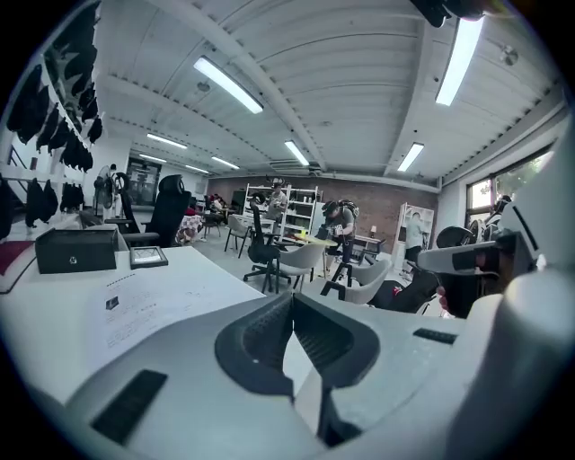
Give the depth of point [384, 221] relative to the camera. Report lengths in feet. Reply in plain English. The camera is 12.0 ft from point [384, 221].
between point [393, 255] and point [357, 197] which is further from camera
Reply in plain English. I think point [357, 197].
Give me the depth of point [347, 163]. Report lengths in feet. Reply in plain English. About 12.1 ft.
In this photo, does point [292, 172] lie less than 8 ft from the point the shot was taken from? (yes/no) no
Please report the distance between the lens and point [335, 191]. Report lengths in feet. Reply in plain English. That's 13.9 ft.
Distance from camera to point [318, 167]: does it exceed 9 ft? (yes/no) yes
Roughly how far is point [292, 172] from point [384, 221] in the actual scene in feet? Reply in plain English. I get 11.3 ft.
